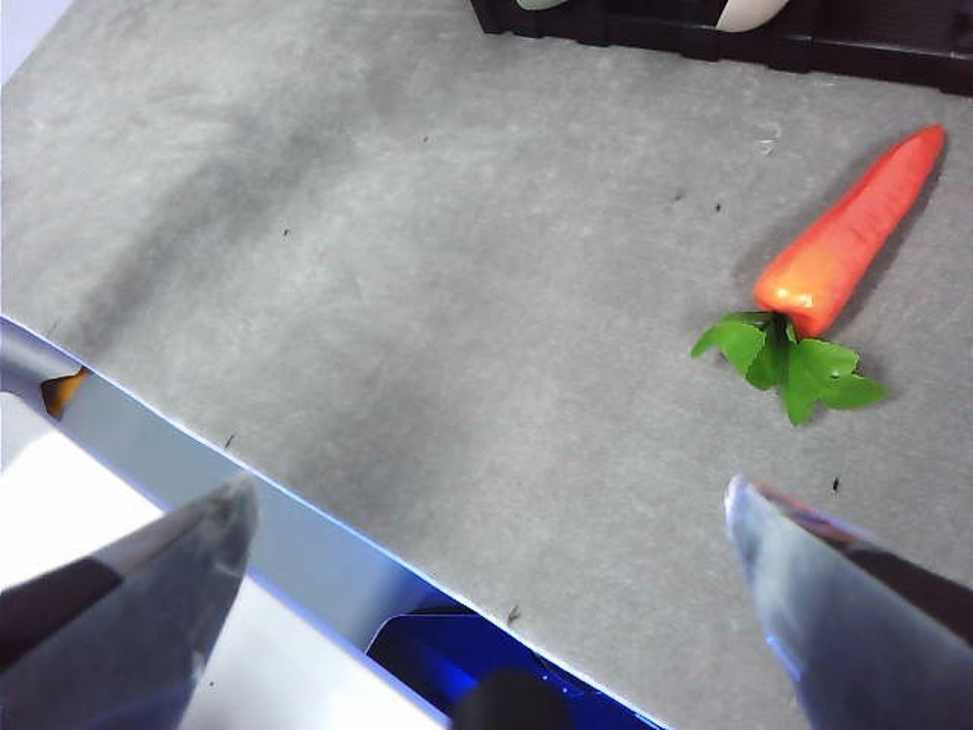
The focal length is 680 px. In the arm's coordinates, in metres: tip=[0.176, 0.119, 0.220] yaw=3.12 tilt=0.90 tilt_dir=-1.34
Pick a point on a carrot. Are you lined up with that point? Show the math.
Carrot: pixel (809, 282)
Going straight down, the gripper lands at: (634, 635)
Offset right in the picture ≈ 0.099 m
Offset up in the picture ≈ 0.147 m
Picture right, in the arm's axes = (cos(yaw), sin(yaw)) = (cos(3.12), sin(3.12)) = (-1.000, 0.022)
Picture up, in the arm's axes = (-sin(yaw), cos(yaw)) = (-0.022, -1.000)
Move = offset right * picture right + offset up * picture up = 0.099 * (-1.000, 0.022) + 0.147 * (-0.022, -1.000) = (-0.102, -0.145) m
Goal = tip + move = (0.176, 0.119) + (-0.102, -0.145) = (0.074, -0.026) m
Distance to move = sqrt((-0.102)^2 + (-0.145)^2) = 0.177 m
Lined up (within 0.02 m)? 0.177 >= 0.02, so no
